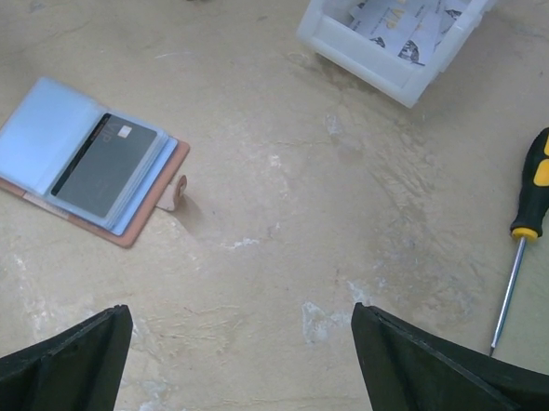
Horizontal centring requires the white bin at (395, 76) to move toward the left.
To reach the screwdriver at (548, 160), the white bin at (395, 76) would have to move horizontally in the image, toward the right.
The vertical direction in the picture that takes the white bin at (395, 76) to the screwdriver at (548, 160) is down.
